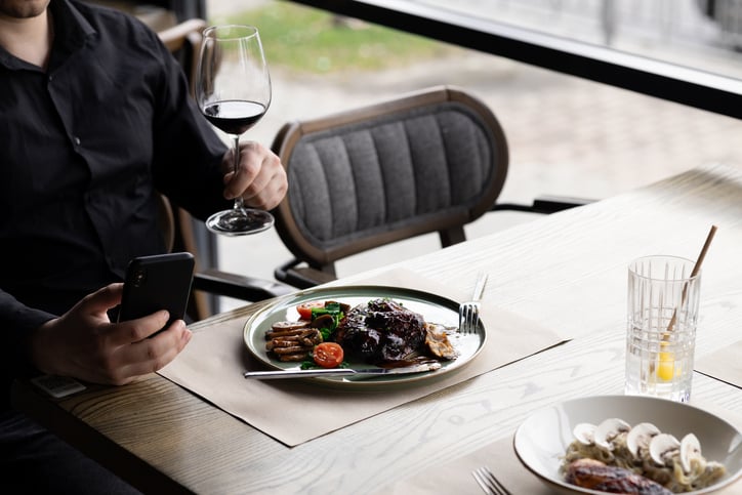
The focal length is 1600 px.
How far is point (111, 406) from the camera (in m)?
1.657
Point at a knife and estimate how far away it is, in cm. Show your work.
Location: (338, 371)
Endpoints: (242, 375), (439, 367)
Size in pixels = sqrt((439 - 242)**2 + (375 - 367)**2) = 197 px
True size ~ 20.6 cm
Depth = focal length * true size / size in pixels = 1600 * 20.6 / 197 = 167.3 cm
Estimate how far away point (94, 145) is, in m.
2.175
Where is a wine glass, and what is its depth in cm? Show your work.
Location: (235, 107)
Endpoints: (231, 25), (241, 234)
Size in pixels = sqrt((241 - 231)**2 + (234 - 25)**2) = 209 px
True size ~ 24.8 cm
Depth = focal length * true size / size in pixels = 1600 * 24.8 / 209 = 189.9 cm
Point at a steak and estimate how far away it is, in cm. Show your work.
Location: (380, 331)
Endpoints: (330, 335), (424, 331)
Size in pixels = sqrt((424 - 330)**2 + (335 - 331)**2) = 94 px
True size ~ 10.1 cm
Depth = focal length * true size / size in pixels = 1600 * 10.1 / 94 = 171.9 cm
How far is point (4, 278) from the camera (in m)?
2.111
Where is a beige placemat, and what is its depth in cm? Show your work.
Location: (332, 403)
Endpoints: (163, 375), (560, 338)
Size in pixels = sqrt((560 - 163)**2 + (375 - 338)**2) = 399 px
True size ~ 41.7 cm
Depth = focal length * true size / size in pixels = 1600 * 41.7 / 399 = 167.2 cm
